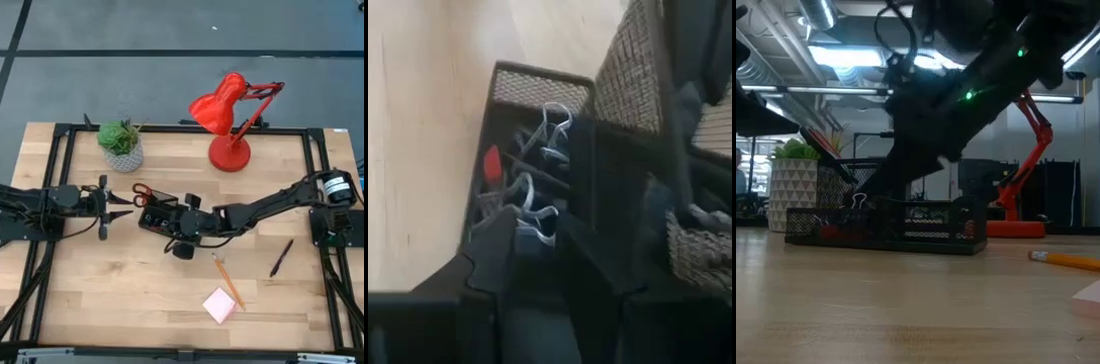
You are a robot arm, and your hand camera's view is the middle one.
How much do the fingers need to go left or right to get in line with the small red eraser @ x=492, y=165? 1.6 cm to the left
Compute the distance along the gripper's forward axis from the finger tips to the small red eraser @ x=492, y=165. about 6.7 cm
